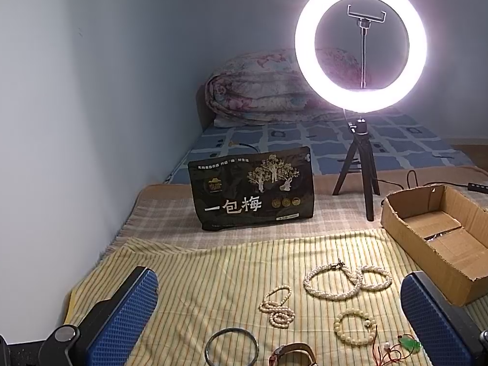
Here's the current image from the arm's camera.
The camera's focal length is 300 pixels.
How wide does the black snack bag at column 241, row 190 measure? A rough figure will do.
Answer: The black snack bag at column 241, row 190 has a width of 14 centimetres.
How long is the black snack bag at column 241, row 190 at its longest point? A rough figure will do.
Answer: The span of the black snack bag at column 241, row 190 along its longest direction is 24 centimetres.
